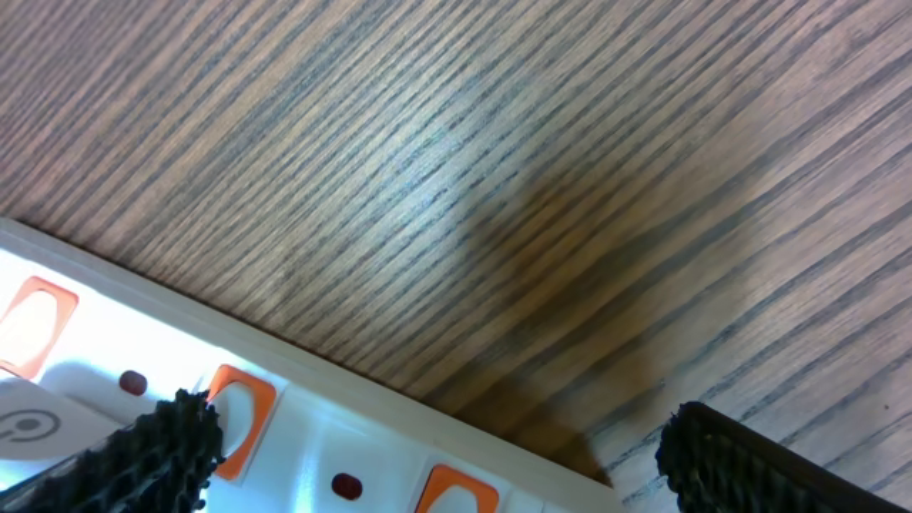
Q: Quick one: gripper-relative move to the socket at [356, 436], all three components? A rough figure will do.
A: 2 cm to the left / 1 cm down / 0 cm forward.
